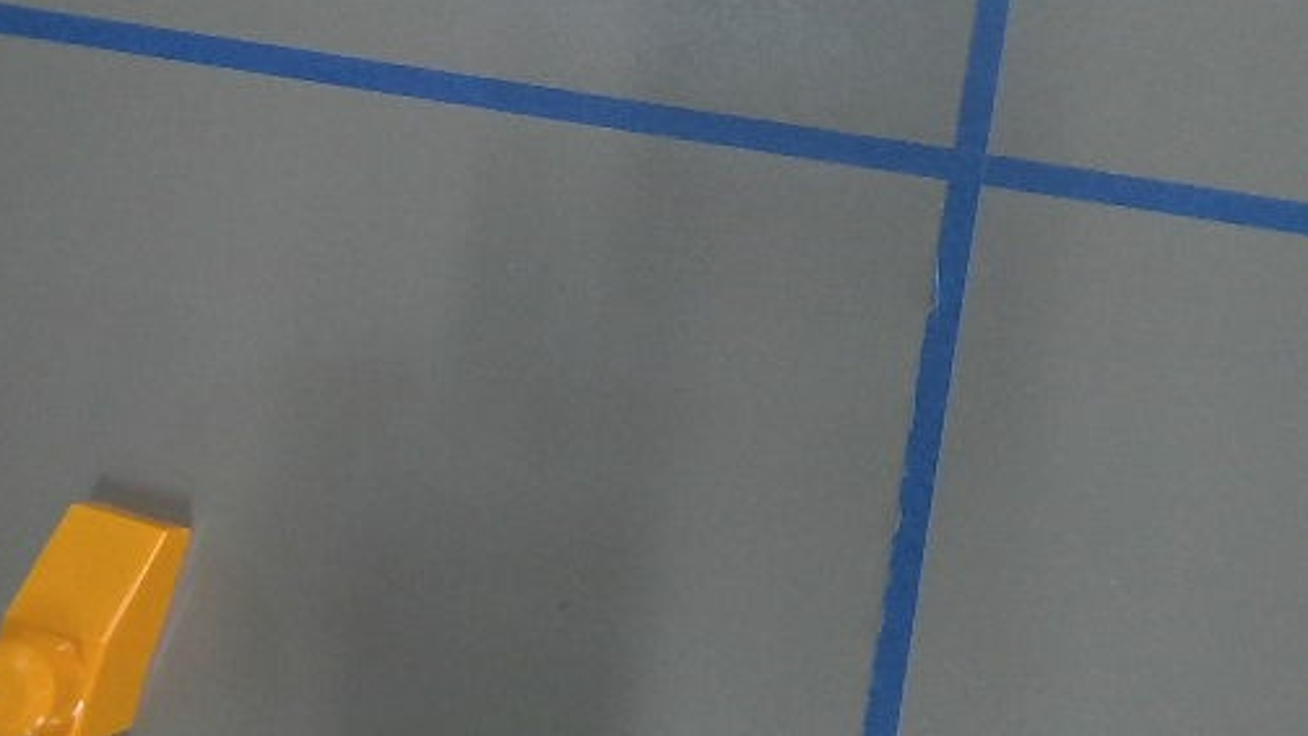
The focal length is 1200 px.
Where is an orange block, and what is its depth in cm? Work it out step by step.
Pixel: (55, 685)
Endpoints: (9, 610), (151, 654)
Size in pixels = sqrt((151 - 9)^2 + (654 - 610)^2) = 149 px
Physical size ≈ 4.3 cm
Depth = focal length * physical size / size in pixels = 1200 * 4.3 / 149 = 34.6 cm
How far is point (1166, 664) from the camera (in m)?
0.35
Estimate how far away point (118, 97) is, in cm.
38.9
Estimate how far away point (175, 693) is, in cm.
36.7
